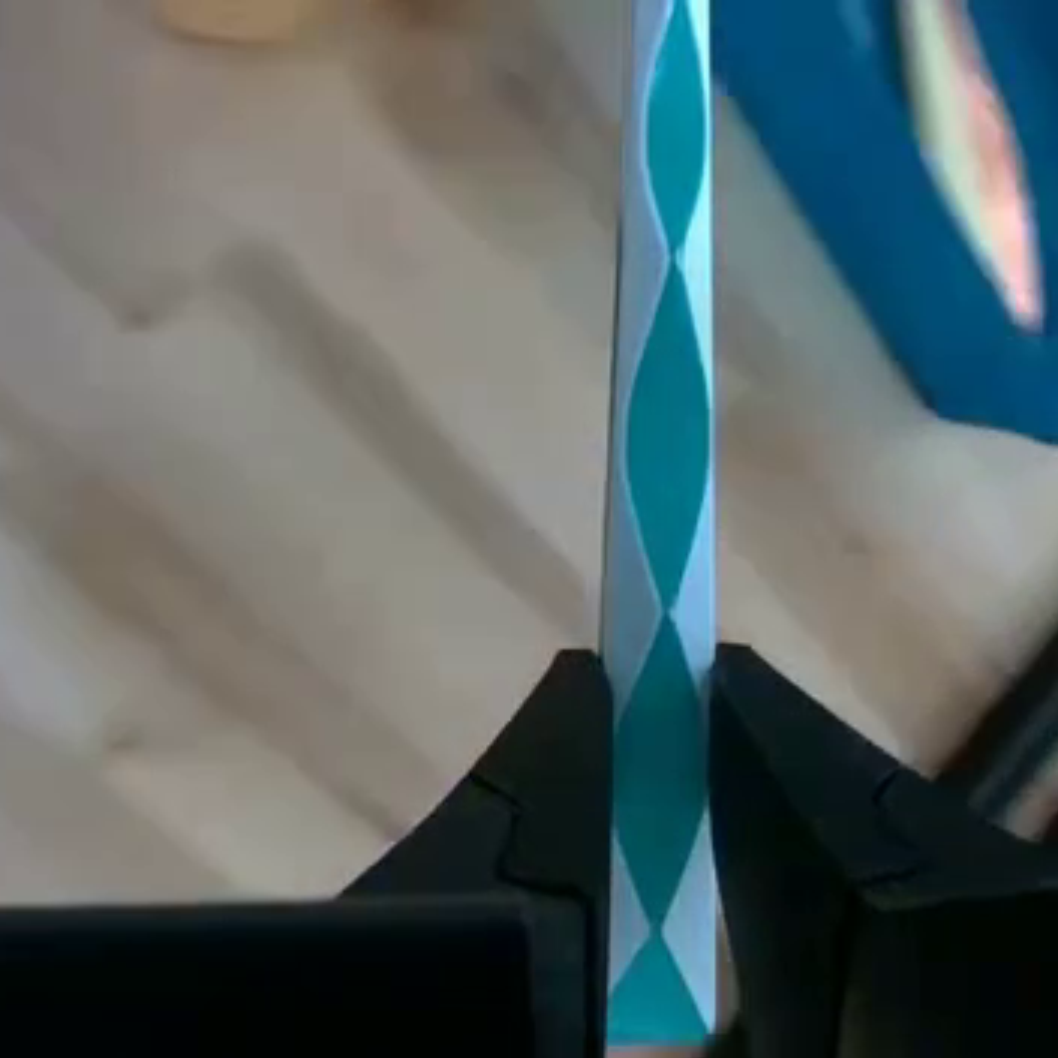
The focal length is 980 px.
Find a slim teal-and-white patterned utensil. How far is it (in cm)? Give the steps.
Position in the image: (659, 395)
Edges: (605, 524), (713, 524)
Size in pixels = 713 - 605 = 108 px
True size ~ 1.1 cm
Depth = focal length * true size / size in pixels = 980 * 1.1 / 108 = 10.0 cm
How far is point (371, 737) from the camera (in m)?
0.282
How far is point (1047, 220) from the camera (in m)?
0.347
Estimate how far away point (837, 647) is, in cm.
32.9
